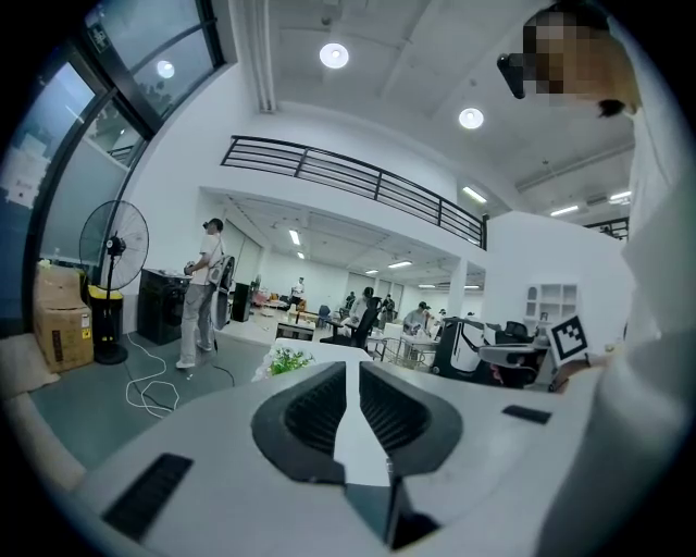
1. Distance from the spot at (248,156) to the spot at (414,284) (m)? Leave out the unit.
6.00
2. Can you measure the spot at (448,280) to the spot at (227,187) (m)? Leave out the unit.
6.64
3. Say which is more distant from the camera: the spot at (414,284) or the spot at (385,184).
spot at (414,284)
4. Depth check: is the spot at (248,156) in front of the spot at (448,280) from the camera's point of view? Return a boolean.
true
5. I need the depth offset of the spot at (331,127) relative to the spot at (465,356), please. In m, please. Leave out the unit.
0.68
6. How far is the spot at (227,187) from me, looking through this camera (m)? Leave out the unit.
2.24
